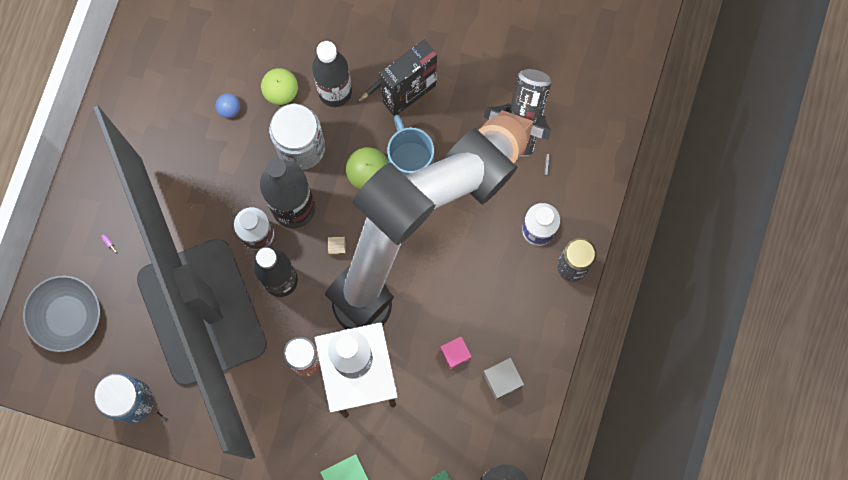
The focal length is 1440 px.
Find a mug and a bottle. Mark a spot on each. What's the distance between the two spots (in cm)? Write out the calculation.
Mug: pixel (410, 148), depth ≈ 251.0 cm
Bottle: pixel (254, 228), depth ≈ 237.2 cm
Gap in the image plane ≈ 29.2 cm
Depth gap = 251.0 - 237.2 = 13.8 cm
Distance = sqrt(gap in the image plane^2 + depth gap^2) = sqrt(29.2^2 + 13.8^2) = 32.3 cm
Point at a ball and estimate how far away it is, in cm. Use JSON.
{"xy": [227, 105], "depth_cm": 248.5}
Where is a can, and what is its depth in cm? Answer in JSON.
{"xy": [576, 259], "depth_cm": 234.4}
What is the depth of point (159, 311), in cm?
245.3
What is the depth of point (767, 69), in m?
2.432
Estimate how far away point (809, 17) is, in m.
2.166
